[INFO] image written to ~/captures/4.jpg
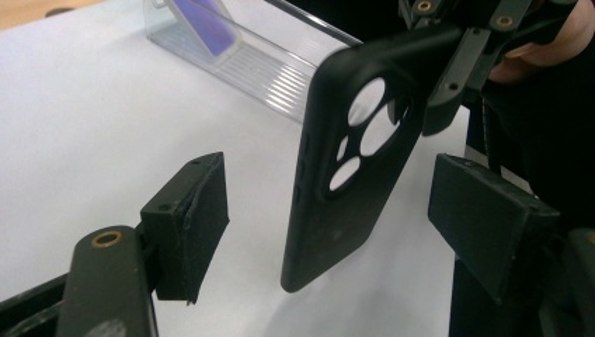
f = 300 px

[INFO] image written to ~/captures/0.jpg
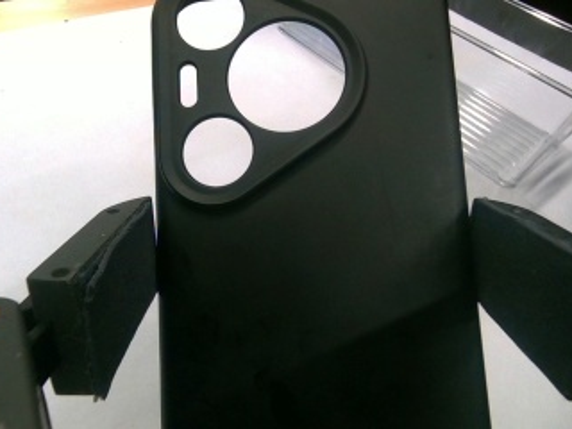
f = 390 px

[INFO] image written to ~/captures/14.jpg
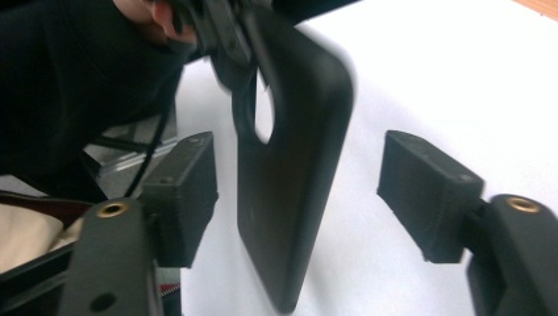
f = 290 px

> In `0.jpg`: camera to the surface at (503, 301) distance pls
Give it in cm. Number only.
7.8
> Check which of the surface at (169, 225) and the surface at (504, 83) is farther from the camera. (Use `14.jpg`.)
surface at (504, 83)
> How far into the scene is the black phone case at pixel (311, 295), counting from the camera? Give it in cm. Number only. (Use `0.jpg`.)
8.1
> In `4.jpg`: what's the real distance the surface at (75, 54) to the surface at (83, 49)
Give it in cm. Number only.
1.1
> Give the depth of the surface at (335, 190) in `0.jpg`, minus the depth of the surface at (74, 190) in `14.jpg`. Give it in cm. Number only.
-32.9
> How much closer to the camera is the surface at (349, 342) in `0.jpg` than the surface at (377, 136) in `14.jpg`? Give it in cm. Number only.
22.4
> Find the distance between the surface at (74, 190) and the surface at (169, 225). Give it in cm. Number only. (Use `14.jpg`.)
42.8
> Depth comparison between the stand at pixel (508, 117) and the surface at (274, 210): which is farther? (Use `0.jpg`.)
stand at pixel (508, 117)
